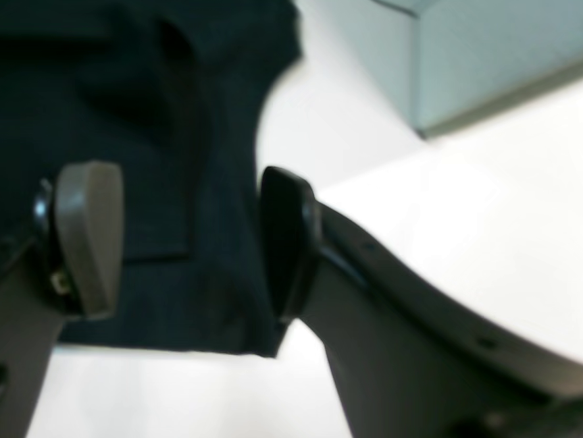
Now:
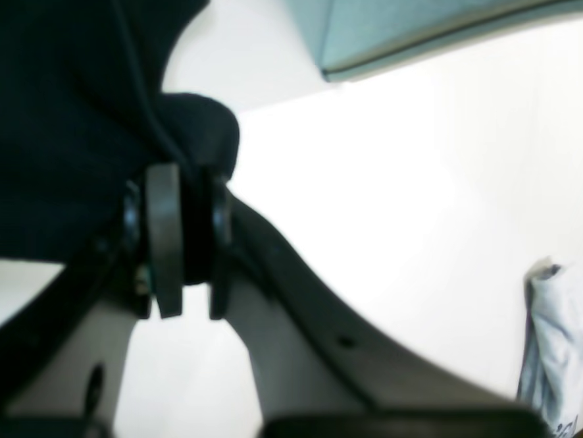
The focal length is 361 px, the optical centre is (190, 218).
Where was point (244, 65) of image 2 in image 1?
[343, 136]
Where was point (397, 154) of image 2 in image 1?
[514, 200]
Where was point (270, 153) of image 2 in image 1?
[384, 213]
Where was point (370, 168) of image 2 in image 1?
[489, 217]
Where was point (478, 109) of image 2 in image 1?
out of view
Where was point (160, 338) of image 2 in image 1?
[309, 420]
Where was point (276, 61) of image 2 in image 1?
[371, 129]
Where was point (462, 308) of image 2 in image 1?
out of view
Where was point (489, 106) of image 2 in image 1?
out of view
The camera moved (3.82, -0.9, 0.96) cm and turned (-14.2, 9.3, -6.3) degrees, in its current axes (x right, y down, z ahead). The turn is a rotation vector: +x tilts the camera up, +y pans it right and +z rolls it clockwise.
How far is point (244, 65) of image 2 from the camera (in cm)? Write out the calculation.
In image 1: (343, 136)
Lens distortion: small
Without the rotation = (343, 136) rotated by (14.2, -9.3, 6.3) degrees = (300, 58)
Disparity in x = 300 − 244 = 56 px
Pixels from centre = 300 − 190 = 110 px
Depth = (focal length × move right − pixels from centre × move ahead) / disparity = (361 × 3.82 − 110 × 0.96) / 56 = (1379.02 − 105.6) / 56 = 1273.42 / 56 = 22.7 cm
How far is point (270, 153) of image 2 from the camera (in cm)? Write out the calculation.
In image 1: (384, 213)
Lens distortion: small
Without the rotation = (384, 213) rotated by (14.2, -9.3, 6.3) degrees = (322, 143)
Disparity in x = 322 − 270 = 52 px
Pixels from centre = 322 − 190 = 132 px
Depth = (focal length × move right − pixels from centre × move ahead) / disparity = (361 × 3.82 − 132 × 0.96) / 52 = (1379.02 − 126.72) / 52 = 1252.3 / 52 = 24.1 cm
